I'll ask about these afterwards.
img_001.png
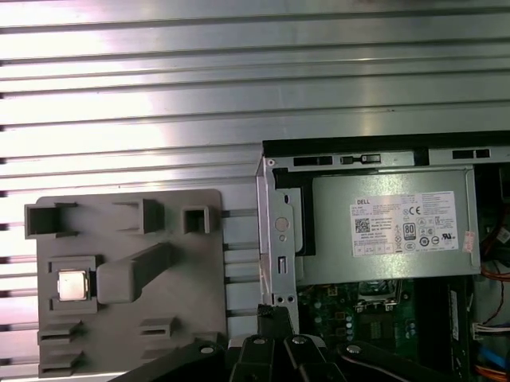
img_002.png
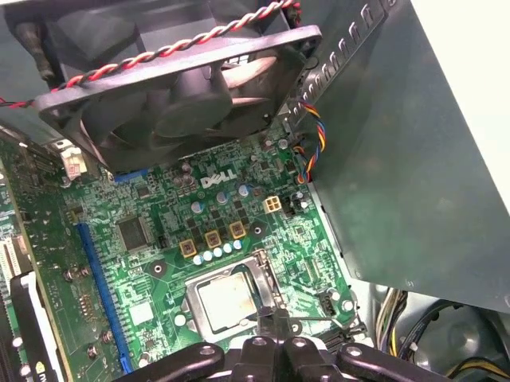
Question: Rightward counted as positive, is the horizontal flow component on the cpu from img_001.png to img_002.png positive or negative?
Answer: Positive.

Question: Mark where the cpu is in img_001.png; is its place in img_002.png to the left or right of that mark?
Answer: Right.

